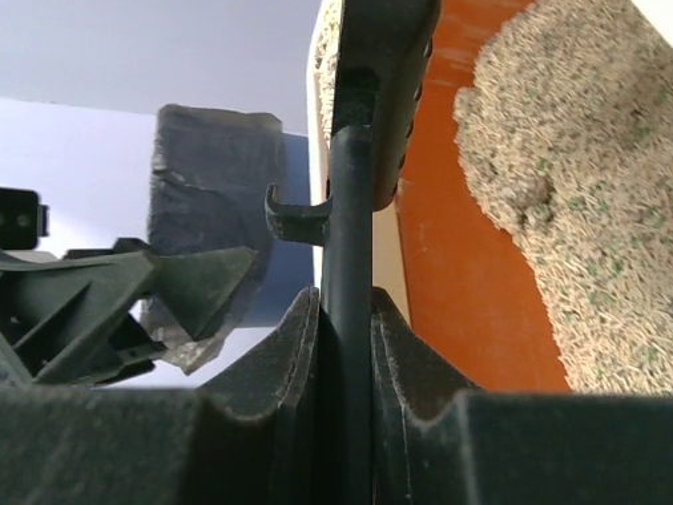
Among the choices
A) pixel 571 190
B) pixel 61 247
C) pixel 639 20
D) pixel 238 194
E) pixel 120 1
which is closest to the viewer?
pixel 639 20

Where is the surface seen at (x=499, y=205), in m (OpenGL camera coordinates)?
(0.108, 0.031, -0.341)

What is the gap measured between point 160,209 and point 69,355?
0.224 metres

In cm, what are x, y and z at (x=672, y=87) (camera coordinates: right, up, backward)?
(16.0, 7.9, -23.9)

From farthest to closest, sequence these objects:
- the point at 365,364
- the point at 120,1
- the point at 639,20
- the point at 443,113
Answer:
the point at 120,1 → the point at 443,113 → the point at 639,20 → the point at 365,364

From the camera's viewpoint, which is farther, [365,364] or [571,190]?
[571,190]

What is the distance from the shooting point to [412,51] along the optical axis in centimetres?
13.0

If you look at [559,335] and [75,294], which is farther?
[559,335]

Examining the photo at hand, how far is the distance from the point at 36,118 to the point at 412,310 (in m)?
0.845

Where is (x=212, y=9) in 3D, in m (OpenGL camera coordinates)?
(-0.168, 0.328, -0.697)

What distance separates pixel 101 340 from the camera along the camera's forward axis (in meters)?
0.260

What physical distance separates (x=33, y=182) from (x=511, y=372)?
84.4 centimetres

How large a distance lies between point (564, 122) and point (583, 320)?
0.120 m

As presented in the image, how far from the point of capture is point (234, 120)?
20.90 inches

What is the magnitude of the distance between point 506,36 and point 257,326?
13.96 inches

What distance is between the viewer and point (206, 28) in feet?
2.404

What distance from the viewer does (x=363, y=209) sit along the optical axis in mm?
133

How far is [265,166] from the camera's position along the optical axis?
1.648 feet

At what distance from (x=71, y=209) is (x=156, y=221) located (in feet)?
1.635

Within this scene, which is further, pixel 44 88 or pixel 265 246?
pixel 44 88

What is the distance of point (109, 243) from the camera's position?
0.861m

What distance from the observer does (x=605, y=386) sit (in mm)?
280

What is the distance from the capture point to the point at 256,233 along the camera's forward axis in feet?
1.580
